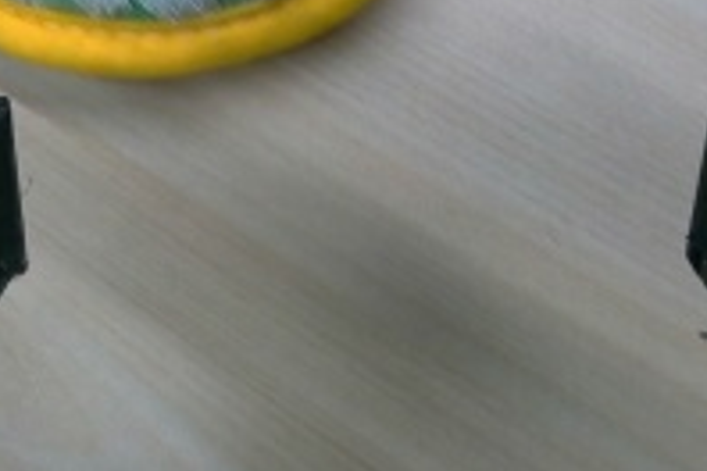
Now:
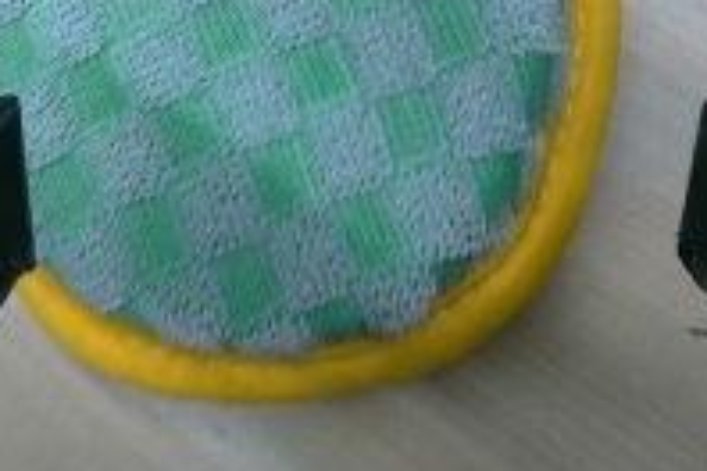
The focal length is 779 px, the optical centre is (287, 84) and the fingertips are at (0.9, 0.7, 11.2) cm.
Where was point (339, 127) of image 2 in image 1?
out of view
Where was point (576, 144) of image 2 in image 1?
out of view
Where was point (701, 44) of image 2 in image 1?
out of view
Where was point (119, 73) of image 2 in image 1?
out of view
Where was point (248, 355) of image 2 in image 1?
[154, 13]
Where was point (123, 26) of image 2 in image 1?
out of view
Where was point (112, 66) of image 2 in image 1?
out of view
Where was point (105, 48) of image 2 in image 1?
out of view
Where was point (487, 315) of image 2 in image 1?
out of view
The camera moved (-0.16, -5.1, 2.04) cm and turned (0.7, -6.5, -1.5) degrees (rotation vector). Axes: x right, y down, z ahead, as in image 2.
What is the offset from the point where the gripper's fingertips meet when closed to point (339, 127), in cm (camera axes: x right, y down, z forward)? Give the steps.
Match in image 1: out of view, so can't triangulate
Estimated depth ≈ 11.4 cm
Right of the camera = (x − centre x) × depth ÷ focal length = (339 − 287) × 11.4 ÷ 779 = 0.8 cm
Down from the camera = (y − centre y) × depth ÷ focal length = (127 − 84) × 11.4 ÷ 779 = 0.6 cm
Offset = (right, down, depth) − fingertips = (0.8, 0.6, 11.4) − (0.9, 0.7, 11.2) = (-0.1, -0.1, 0.2) cm
Would closing now pinch that exact spot? yes
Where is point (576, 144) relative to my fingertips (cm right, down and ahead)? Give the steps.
Match in image 1: out of view, so can't triangulate
Estimated depth ≈ 12.2 cm
Right of the camera = (x − centre x) × depth ÷ focal length = (576 − 287) × 12.2 ÷ 779 = 4.5 cm
Down from the camera = (y − centre y) × depth ÷ focal length = (144 − 84) × 12.2 ÷ 779 = 0.9 cm
Offset = (right, down, depth) − fingertips = (4.5, 0.9, 12.2) − (0.9, 0.7, 11.2) = (3.6, 0.2, 1.0) cm
Would closing now pinch that exact spot? maybe
